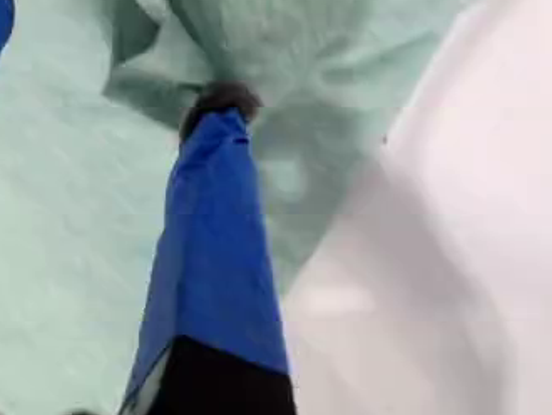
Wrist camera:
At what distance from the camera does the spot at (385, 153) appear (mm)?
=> 235
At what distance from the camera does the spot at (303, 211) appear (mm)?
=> 253
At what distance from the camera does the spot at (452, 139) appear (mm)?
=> 228
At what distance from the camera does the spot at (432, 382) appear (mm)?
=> 268
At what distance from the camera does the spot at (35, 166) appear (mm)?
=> 285
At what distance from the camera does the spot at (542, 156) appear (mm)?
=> 224
